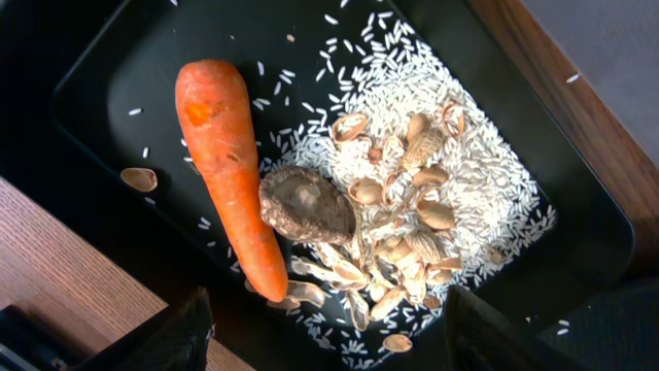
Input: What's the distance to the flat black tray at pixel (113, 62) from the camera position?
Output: 166 mm
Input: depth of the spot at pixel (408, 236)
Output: 173 mm
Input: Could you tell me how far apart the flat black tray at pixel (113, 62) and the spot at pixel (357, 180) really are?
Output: 137 mm
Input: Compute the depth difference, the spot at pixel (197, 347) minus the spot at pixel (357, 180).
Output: -93 mm
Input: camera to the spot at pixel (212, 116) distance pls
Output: 145 mm
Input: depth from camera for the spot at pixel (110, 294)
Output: 208 mm
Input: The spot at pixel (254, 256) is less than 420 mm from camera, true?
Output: yes
